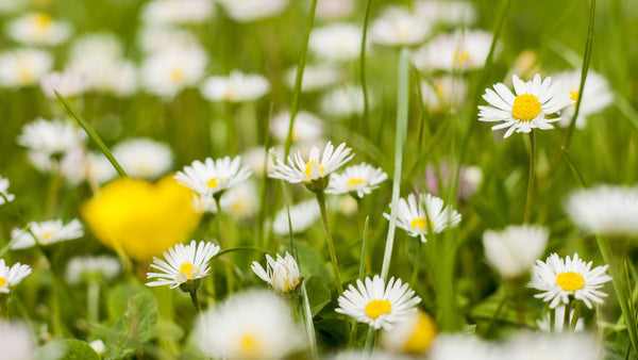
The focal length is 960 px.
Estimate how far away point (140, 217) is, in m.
0.219
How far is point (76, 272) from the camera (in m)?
0.327
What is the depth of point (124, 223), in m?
0.219
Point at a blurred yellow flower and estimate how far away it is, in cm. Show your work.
Location: (141, 215)
Endpoints: (84, 217), (200, 214)
Apparent size = √((200 - 84)² + (217 - 214)²) = 116 px
Actual size ≈ 2.7 cm
Depth = focal length · actual size / apparent size = 960 · 2.7 / 116 = 22.3 cm
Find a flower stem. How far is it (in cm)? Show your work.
Location: (330, 240)
Endpoints: (318, 191), (340, 295)
Apparent size = √((340 - 318)² + (295 - 191)²) = 106 px
Actual size ≈ 2.8 cm
Depth = focal length · actual size / apparent size = 960 · 2.8 / 106 = 25.4 cm
